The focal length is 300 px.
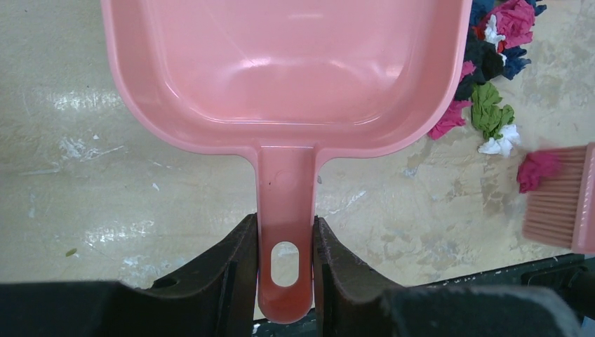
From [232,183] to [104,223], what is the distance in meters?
0.109

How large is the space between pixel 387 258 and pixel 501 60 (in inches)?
9.35

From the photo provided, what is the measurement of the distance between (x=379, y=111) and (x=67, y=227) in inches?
10.07

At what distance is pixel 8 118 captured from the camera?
0.218 m

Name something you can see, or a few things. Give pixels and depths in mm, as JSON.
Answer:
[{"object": "magenta scrap", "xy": [536, 169], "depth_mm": 372}, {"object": "pink dustpan", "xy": [288, 70], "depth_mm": 139}]

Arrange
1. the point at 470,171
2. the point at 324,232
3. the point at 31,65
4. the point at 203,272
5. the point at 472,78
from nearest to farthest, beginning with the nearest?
the point at 203,272 → the point at 324,232 → the point at 31,65 → the point at 472,78 → the point at 470,171

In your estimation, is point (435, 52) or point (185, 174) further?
point (185, 174)

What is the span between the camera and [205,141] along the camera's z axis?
12.2 centimetres

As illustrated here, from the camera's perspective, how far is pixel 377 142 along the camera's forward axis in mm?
130

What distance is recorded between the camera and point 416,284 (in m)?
0.363

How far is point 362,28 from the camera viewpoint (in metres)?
0.136

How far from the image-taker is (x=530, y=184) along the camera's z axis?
0.381 m

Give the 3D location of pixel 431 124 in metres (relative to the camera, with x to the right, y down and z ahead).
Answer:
(0.053, -0.019, 0.123)

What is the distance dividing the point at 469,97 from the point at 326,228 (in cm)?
30.2

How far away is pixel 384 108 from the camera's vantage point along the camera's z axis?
0.473 ft

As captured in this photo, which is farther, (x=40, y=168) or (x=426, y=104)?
(x=40, y=168)

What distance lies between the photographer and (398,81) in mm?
142

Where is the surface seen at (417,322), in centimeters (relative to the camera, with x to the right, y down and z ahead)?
(1.2, 1.6, 3.1)
